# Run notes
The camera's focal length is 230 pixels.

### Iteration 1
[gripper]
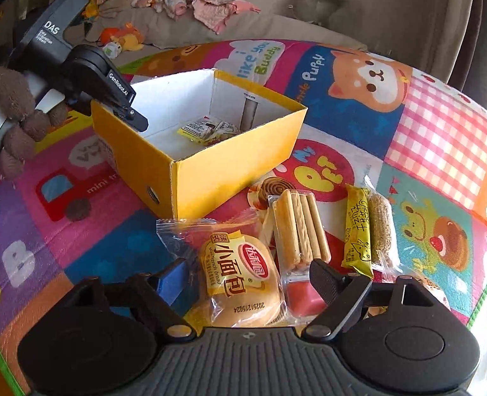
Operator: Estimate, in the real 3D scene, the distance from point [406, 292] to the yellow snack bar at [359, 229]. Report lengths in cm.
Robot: 14.9 cm
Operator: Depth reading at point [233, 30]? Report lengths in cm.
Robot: 95.1 cm
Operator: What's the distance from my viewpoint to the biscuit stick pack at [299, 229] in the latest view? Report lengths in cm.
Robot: 18.6 cm
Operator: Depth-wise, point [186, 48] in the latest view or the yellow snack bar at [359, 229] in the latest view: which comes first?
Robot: the yellow snack bar at [359, 229] in the latest view

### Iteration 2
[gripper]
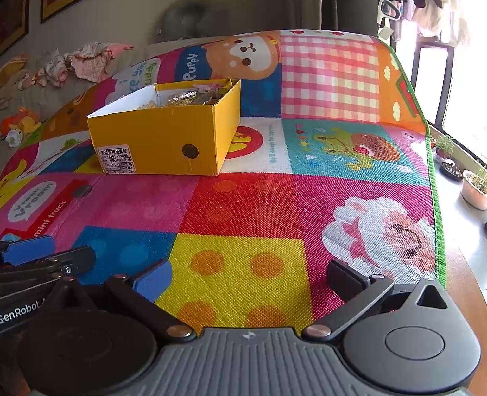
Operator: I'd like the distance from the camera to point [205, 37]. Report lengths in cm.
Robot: 91.8 cm
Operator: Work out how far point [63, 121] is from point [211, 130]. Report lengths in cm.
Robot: 46.9 cm
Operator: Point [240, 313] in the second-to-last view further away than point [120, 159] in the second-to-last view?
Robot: no
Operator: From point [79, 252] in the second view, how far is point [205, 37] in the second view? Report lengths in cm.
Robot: 111.6 cm
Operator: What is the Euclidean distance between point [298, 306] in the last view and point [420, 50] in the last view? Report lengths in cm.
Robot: 333.3 cm
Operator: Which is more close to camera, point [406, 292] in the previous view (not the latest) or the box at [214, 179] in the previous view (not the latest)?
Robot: point [406, 292] in the previous view (not the latest)
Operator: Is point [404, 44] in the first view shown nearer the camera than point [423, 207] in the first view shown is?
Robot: no
